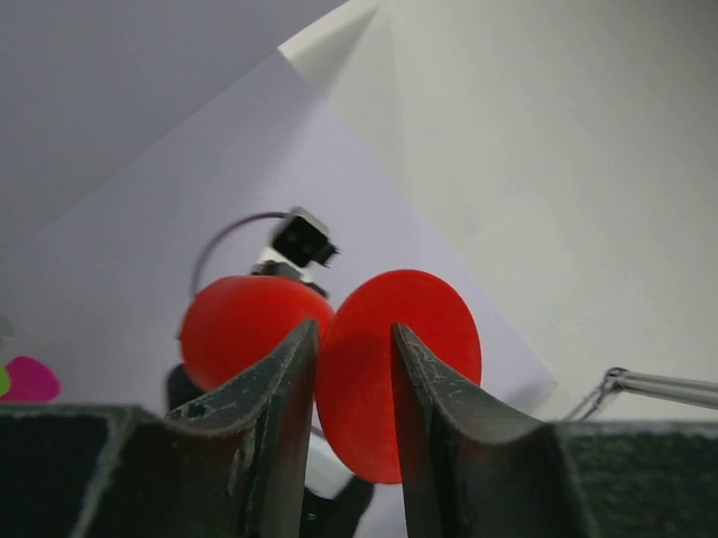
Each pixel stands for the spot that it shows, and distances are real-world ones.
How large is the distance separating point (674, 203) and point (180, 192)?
1.225 m

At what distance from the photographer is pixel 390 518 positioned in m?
0.912

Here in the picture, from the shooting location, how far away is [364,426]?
0.149 metres

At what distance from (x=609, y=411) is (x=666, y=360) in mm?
205

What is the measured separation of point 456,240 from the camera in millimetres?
1038

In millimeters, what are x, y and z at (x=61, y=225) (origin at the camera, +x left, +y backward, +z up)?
(628, -918, 97)

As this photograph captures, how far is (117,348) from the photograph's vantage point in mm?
885

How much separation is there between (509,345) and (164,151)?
884 mm

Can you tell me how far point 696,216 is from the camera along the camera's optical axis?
113.5 centimetres

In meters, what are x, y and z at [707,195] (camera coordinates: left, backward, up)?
(-0.927, -1.151, 0.203)

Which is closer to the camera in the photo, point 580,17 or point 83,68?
point 83,68

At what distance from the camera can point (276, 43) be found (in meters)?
0.947

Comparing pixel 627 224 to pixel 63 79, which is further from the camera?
pixel 627 224

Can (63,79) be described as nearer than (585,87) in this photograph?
Yes

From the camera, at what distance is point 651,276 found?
3.586ft

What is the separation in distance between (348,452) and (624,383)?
870 millimetres

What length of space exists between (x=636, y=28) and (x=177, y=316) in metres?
1.422

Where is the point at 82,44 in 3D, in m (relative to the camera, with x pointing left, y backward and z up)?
(0.414, -0.652, 0.342)

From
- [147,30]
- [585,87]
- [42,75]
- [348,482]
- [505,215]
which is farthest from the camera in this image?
[585,87]

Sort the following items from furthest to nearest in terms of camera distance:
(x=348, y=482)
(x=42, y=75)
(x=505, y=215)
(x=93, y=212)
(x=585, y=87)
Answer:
(x=585, y=87)
(x=505, y=215)
(x=93, y=212)
(x=42, y=75)
(x=348, y=482)

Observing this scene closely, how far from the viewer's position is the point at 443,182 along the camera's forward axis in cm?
105.4

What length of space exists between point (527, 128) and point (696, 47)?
0.603 m

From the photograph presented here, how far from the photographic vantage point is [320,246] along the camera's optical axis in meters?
0.407
